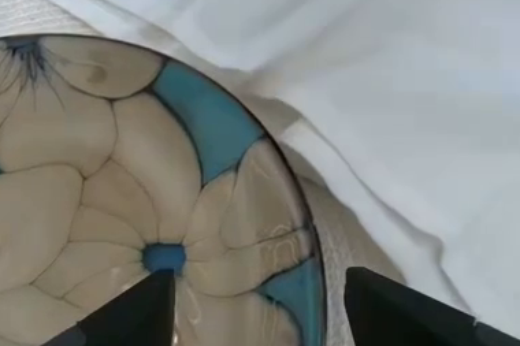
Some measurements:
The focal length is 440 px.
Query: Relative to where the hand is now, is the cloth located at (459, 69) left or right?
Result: Right
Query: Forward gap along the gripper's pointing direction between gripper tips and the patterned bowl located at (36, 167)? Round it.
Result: Roughly 7 cm
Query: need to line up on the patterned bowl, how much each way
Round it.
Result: 8 cm to the left / 1 cm up
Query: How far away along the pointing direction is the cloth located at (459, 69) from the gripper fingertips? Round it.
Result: Roughly 12 cm
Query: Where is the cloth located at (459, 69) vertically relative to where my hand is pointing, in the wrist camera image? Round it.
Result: 5 cm up
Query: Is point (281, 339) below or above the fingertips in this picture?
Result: Below
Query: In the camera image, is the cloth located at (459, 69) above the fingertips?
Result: Yes
